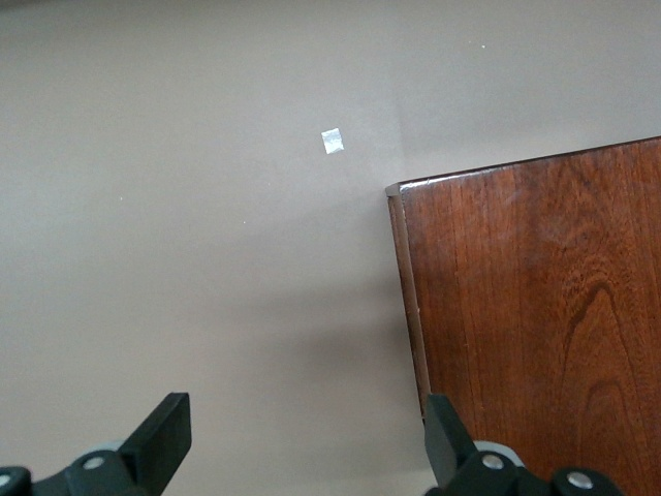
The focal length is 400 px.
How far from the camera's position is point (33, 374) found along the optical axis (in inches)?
24.11

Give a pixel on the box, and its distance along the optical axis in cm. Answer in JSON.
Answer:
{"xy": [536, 310], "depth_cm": 34.2}

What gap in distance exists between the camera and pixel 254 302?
22.61 inches

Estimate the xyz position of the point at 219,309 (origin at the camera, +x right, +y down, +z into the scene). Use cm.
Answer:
(-16.5, 8.2, 57.9)

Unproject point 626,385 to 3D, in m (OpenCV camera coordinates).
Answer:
(0.256, 0.117, 0.347)

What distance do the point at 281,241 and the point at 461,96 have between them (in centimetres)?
30.7

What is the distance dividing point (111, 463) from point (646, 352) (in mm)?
406

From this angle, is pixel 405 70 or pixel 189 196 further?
pixel 189 196

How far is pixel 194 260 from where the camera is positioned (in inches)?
22.53

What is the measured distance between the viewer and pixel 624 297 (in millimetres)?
337

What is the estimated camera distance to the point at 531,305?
1.120 ft

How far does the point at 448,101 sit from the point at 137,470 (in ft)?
1.722

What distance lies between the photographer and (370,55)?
0.520 m

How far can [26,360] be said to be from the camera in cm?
61.0

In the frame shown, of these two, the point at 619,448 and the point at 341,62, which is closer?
the point at 619,448

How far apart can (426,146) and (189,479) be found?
0.612 m

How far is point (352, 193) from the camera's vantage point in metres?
0.545

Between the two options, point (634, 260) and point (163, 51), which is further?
point (163, 51)
